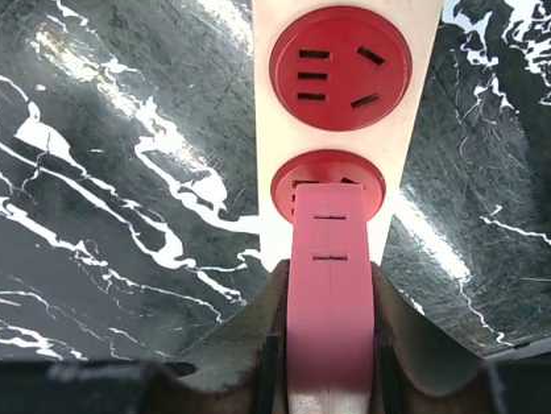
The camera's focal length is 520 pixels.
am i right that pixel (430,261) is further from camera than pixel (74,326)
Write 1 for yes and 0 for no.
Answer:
0
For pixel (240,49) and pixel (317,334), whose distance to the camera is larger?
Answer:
pixel (240,49)
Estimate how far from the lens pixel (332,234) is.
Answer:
about 0.125 m
